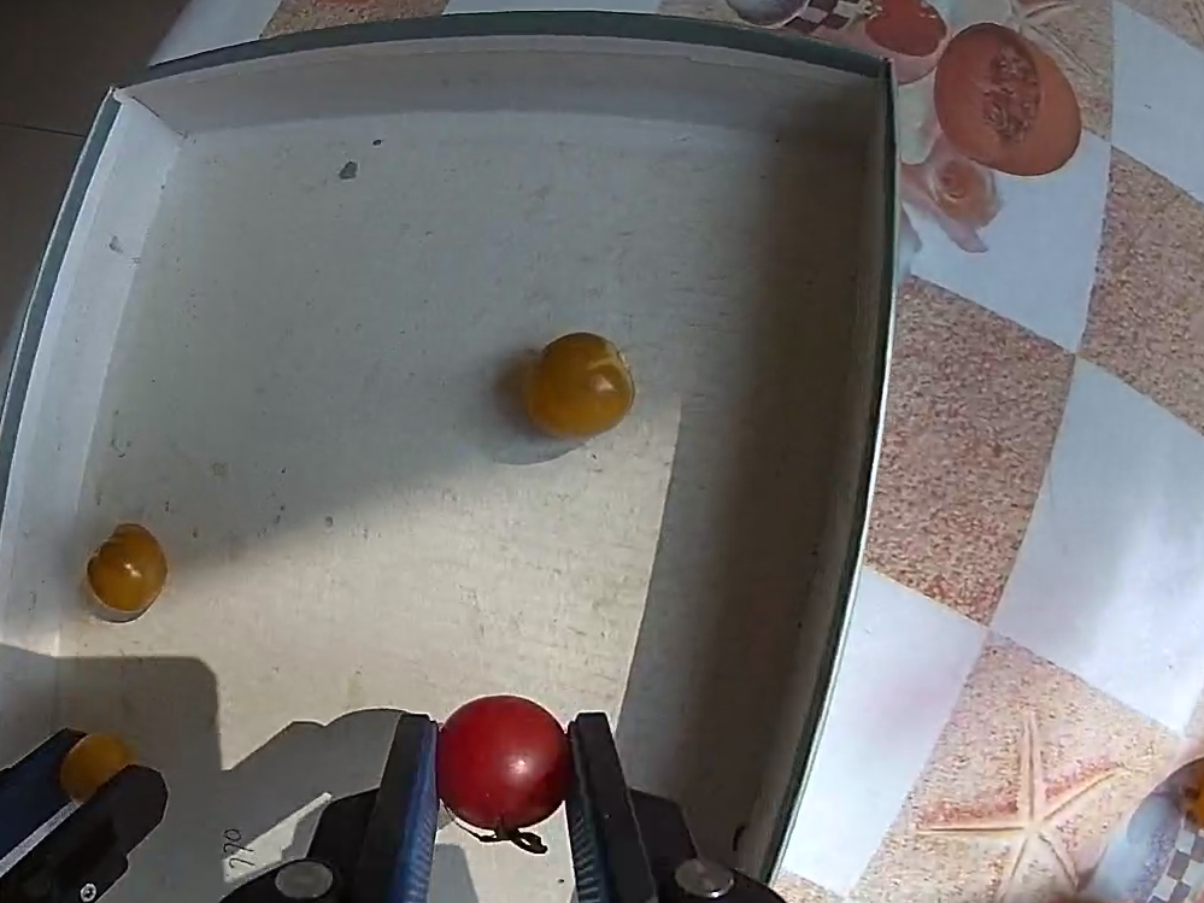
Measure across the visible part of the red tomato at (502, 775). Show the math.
Actual size ≈ 2.3 cm
Endpoints: (502, 696), (502, 834)
Size in the image = 834 - 696 = 138 px
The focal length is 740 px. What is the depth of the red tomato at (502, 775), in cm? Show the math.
Distance from the camera = focal length × actual size / size in the image = 740 × 2.3 / 138 = 12.3 cm
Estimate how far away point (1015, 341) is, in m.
0.130
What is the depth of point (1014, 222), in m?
0.129
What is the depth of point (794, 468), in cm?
14.3
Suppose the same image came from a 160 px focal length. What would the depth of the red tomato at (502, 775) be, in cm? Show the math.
Distance from the camera = focal length × actual size / size in the image = 160 × 2.3 / 138 = 2.7 cm
